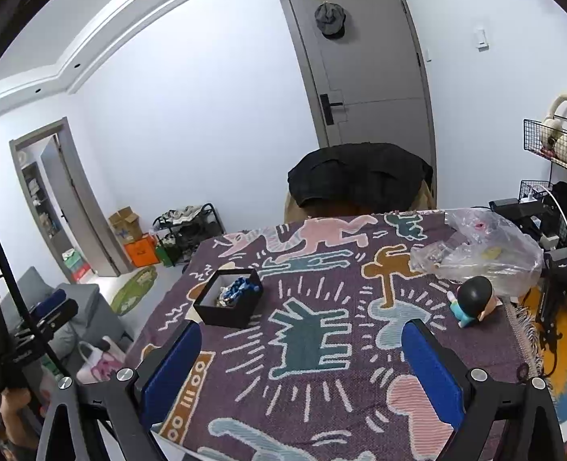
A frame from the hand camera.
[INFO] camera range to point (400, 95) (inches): 57.1
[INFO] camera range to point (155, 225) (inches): 84.5
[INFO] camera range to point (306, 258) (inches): 23.5
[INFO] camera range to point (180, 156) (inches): 78.5
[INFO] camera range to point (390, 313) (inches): 15.1
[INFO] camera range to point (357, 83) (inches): 58.0
